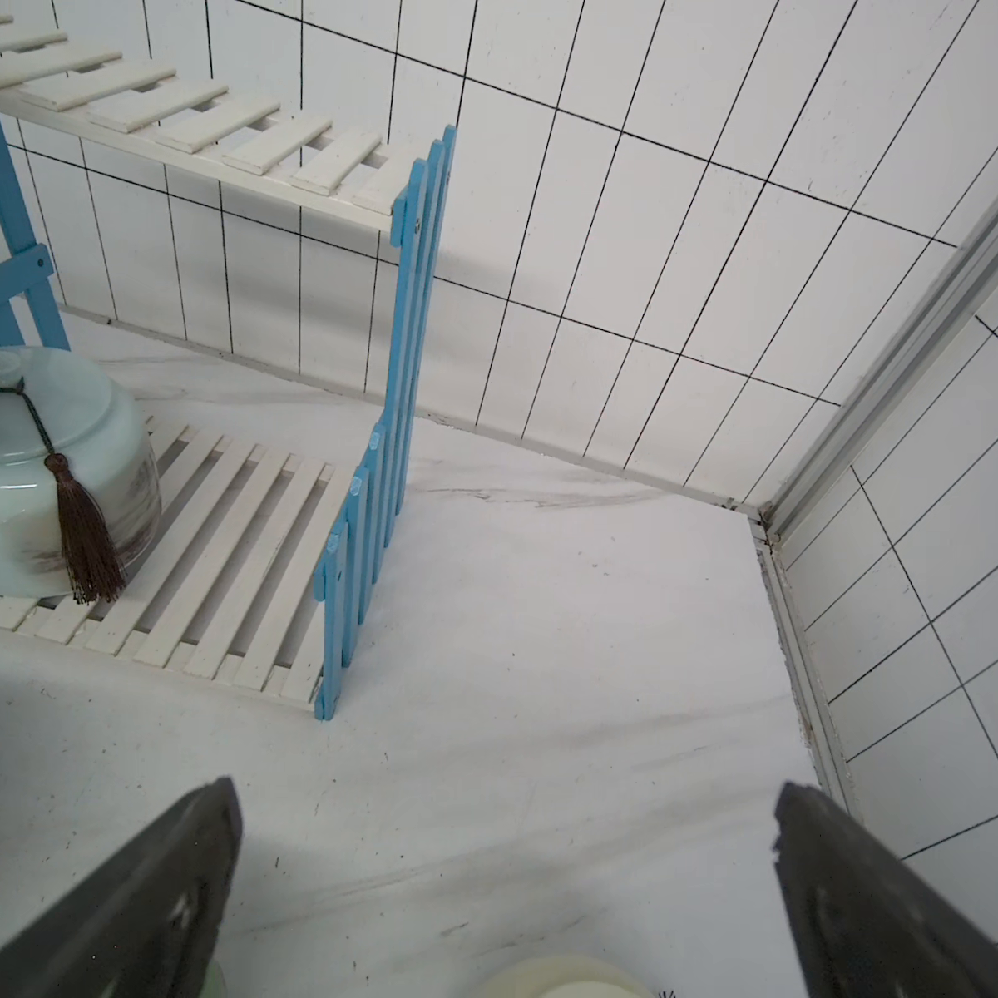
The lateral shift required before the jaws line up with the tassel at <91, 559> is twenty-five centimetres to the left.
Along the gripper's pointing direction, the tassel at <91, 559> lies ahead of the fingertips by twenty-two centimetres.
